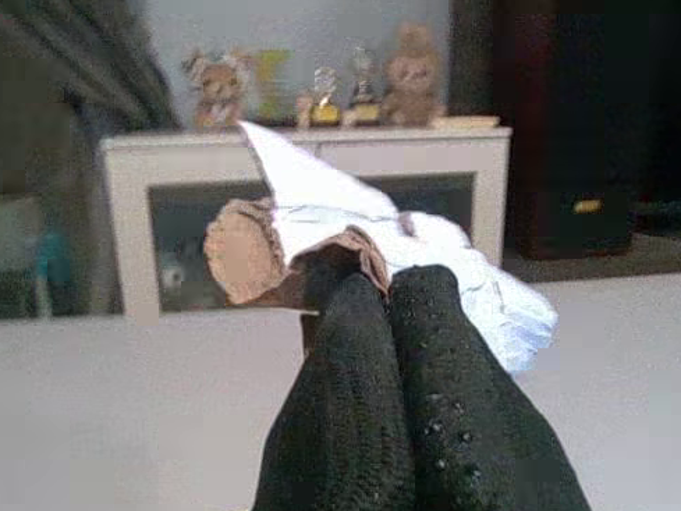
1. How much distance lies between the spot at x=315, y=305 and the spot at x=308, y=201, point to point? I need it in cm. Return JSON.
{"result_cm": 2.9}
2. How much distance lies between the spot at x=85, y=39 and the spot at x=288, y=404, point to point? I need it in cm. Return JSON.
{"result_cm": 129.3}
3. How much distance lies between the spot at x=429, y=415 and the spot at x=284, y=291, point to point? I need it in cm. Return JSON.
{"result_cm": 6.6}
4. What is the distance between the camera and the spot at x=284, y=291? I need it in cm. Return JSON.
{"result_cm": 12.5}
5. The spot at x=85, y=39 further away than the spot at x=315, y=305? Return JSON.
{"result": true}
